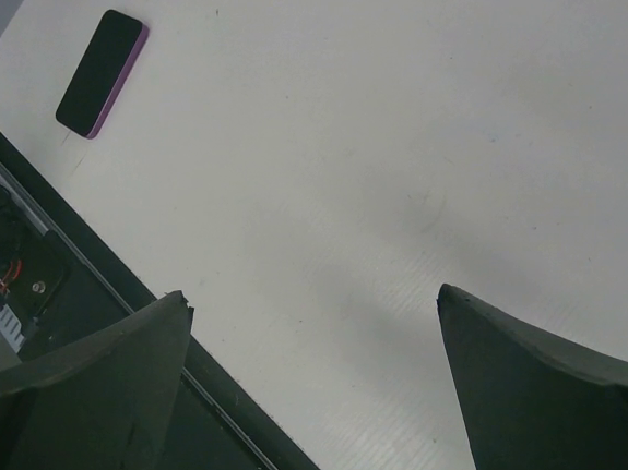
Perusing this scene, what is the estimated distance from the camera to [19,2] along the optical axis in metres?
0.608

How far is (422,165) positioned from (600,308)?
17.2cm

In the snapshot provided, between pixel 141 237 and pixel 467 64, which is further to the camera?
pixel 141 237

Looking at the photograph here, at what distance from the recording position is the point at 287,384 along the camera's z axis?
0.369 meters

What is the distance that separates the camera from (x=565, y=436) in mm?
73

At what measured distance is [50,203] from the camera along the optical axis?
50.6cm

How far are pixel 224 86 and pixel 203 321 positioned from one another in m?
0.240

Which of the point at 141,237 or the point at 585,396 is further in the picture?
the point at 141,237

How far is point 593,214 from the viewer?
0.313 meters

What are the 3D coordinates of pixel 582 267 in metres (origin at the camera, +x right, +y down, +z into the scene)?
(0.198, 0.024, 0.309)

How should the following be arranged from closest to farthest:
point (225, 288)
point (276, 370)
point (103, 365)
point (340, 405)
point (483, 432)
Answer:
point (103, 365) < point (483, 432) < point (340, 405) < point (276, 370) < point (225, 288)

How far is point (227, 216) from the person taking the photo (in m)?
0.418

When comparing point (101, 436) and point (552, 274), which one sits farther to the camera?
point (552, 274)

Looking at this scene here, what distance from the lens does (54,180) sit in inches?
19.91

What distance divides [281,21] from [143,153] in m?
0.201

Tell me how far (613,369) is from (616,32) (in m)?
0.360

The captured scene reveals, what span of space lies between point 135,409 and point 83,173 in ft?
1.512

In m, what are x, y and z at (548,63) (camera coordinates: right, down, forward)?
(0.189, -0.138, 0.342)

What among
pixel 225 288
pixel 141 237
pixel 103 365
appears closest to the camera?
pixel 103 365

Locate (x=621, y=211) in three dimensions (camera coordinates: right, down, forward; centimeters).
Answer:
(22.5, -1.8, 30.7)

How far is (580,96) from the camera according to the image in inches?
13.00

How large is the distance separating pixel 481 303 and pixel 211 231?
1.099 feet

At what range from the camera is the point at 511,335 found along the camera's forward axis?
0.097 meters
